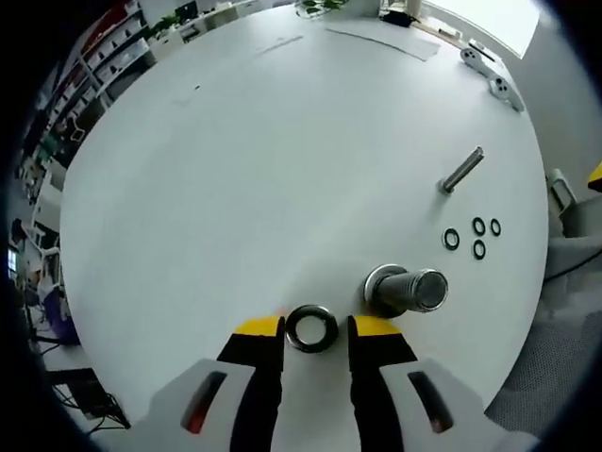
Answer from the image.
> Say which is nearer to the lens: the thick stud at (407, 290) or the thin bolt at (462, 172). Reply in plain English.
In this photo, of the thick stud at (407, 290) and the thin bolt at (462, 172), the one closer to the camera is the thick stud.
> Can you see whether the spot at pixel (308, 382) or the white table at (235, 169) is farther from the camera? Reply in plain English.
Between the spot at pixel (308, 382) and the white table at (235, 169), the one lying at greater depth is the white table at (235, 169).
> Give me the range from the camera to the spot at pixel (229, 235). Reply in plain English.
Looking through the camera, the spot at pixel (229, 235) is about 16 cm away.
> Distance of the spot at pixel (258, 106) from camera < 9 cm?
No
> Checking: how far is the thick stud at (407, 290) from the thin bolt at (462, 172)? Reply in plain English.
The Euclidean distance from the thick stud at (407, 290) to the thin bolt at (462, 172) measures 12 cm.
